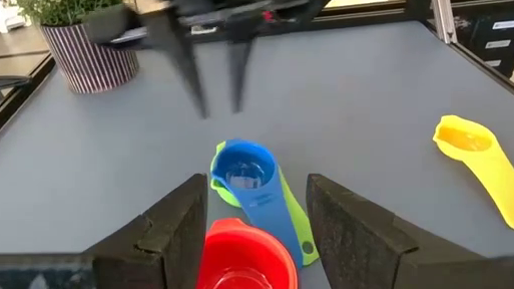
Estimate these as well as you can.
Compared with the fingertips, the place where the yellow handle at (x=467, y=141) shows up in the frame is higher.
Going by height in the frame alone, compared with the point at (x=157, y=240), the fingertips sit higher.
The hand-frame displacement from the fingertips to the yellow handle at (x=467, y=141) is 9.4 inches right, 2.8 inches down and 8.5 inches forward.
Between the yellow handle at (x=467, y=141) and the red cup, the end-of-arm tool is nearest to the red cup.
